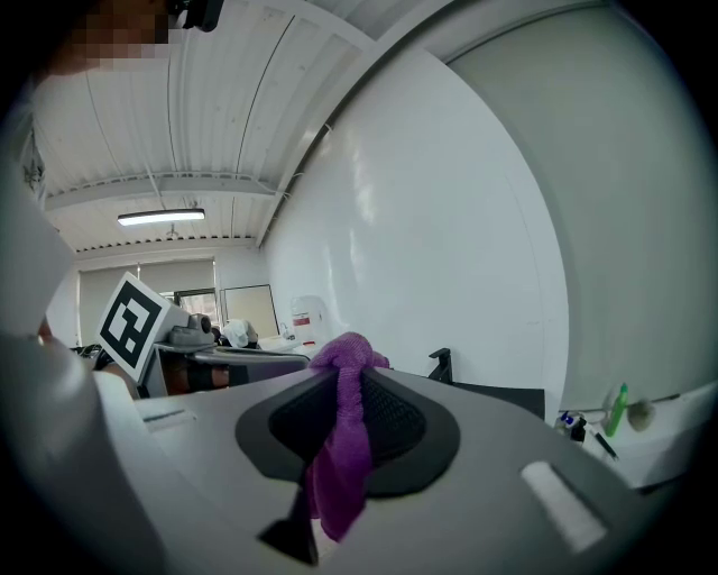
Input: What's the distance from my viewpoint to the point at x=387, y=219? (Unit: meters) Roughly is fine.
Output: Close to 0.92 meters.
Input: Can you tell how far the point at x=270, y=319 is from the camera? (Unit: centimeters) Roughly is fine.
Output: I'd estimate 323 centimeters.
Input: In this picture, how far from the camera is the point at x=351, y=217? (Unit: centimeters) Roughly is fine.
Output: Its depth is about 115 centimeters.
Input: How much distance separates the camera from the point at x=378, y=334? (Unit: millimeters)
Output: I'd say 1066 millimeters.
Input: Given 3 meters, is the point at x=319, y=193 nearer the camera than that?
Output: Yes.
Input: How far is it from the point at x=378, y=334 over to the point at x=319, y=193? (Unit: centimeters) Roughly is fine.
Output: Just about 135 centimeters.
